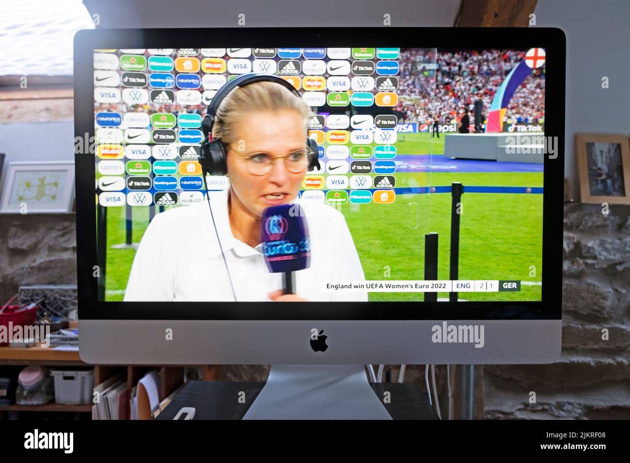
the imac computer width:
25.1 inches
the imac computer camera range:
34.4 inches
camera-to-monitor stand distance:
35.3 inches
